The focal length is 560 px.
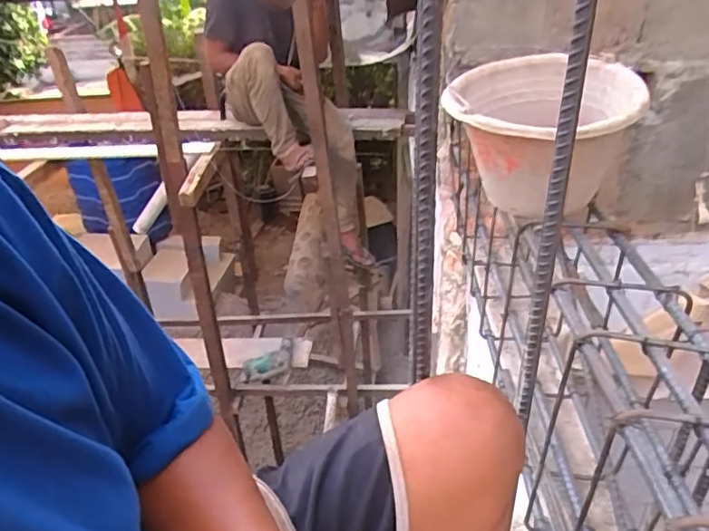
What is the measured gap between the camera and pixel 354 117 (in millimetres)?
2331

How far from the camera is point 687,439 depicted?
624 millimetres

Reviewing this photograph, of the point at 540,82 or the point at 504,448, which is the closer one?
the point at 504,448

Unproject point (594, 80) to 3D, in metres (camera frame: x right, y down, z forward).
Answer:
(0.329, -0.255, 0.774)

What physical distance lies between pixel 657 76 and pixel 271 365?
6.608ft

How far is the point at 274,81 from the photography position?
2.068m

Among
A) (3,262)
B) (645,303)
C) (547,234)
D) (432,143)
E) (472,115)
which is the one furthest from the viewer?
(547,234)

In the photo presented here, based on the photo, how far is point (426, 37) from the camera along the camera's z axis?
1.205ft

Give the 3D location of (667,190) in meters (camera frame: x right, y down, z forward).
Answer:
(0.740, -0.177, 1.332)

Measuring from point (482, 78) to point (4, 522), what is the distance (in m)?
0.831

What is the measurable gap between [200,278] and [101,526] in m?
1.972

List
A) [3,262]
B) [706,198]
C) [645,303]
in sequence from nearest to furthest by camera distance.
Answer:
[3,262]
[645,303]
[706,198]

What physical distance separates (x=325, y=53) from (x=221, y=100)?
566 millimetres

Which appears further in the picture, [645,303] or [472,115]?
[472,115]

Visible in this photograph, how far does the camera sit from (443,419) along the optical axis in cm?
45.8

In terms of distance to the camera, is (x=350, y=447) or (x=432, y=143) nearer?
(x=432, y=143)

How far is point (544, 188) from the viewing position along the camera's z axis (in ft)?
2.413

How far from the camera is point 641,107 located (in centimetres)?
66.1

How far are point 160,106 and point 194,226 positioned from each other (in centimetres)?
46.3

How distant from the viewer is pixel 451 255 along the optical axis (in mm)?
1607

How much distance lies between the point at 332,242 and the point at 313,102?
518 millimetres

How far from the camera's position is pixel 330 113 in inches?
88.20

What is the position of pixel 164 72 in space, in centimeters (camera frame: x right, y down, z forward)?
(-66.3, -67.6, 196.7)
